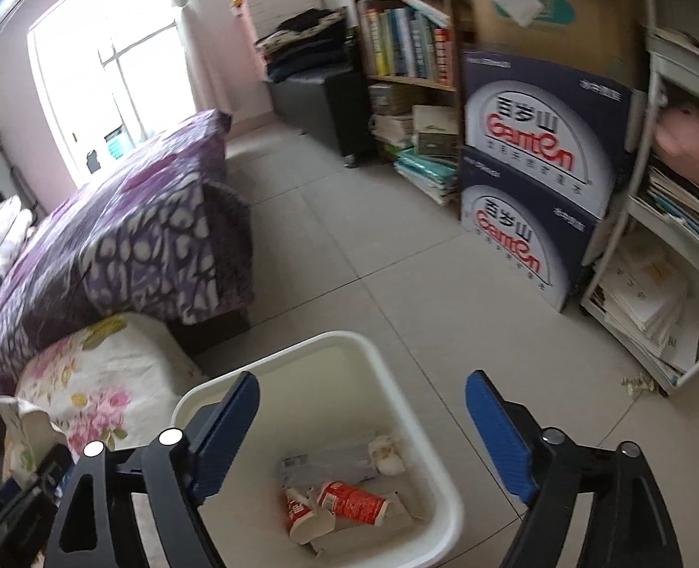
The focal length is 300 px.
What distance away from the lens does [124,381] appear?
30.9cm

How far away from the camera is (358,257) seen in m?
0.768

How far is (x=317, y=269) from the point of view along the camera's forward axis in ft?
2.504

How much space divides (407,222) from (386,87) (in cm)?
46.2

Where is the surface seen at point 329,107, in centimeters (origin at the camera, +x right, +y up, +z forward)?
(-7.6, 61.8, 93.0)

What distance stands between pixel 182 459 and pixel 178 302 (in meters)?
0.454

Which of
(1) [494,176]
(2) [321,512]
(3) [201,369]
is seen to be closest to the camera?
(2) [321,512]

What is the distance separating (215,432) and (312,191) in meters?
1.080

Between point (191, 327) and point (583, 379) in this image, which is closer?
point (583, 379)

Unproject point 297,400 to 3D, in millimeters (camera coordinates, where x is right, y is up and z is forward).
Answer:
(-58, -128, 314)

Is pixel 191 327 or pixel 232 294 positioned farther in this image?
pixel 191 327

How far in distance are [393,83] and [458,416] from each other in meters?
0.940

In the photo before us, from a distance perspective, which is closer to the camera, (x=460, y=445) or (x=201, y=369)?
(x=460, y=445)

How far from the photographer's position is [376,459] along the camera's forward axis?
38.3 cm

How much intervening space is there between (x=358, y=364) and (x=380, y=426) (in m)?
0.176

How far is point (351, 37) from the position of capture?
0.780m

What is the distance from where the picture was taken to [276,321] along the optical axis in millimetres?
670

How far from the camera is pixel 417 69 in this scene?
0.700m

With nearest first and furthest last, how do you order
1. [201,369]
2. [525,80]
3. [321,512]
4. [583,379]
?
[321,512]
[525,80]
[583,379]
[201,369]

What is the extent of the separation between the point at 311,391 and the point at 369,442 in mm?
164

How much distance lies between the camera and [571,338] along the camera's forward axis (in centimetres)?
48.2

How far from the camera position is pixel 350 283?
70.8cm

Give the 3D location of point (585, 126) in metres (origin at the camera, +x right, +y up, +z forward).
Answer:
(0.355, 0.249, 0.307)
